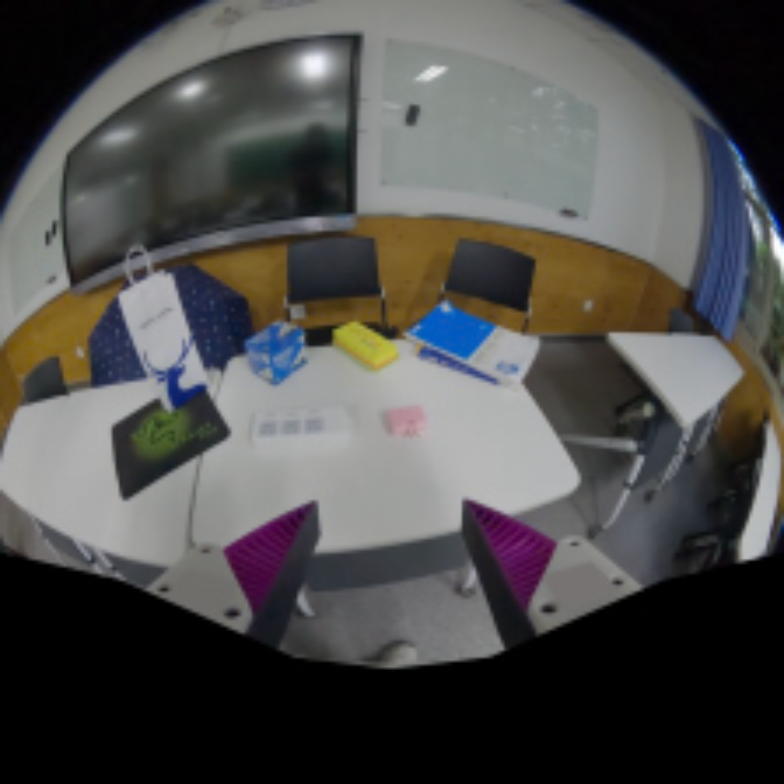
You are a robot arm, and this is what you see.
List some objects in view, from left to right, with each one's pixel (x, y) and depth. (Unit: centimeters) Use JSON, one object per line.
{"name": "black mouse pad", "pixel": [148, 442], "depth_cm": 49.0}
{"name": "white paper bag", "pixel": [152, 309], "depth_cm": 43.7}
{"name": "blue tissue box", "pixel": [278, 351], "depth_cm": 60.8}
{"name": "black chair", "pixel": [323, 267], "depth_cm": 130.8}
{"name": "white power strip", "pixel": [330, 425], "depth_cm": 53.8}
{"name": "yellow box", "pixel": [358, 341], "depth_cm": 71.5}
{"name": "pink sticky note pad", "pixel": [407, 418], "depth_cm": 57.1}
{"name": "blue book", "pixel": [453, 330], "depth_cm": 79.4}
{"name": "black chair", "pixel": [488, 271], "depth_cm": 139.7}

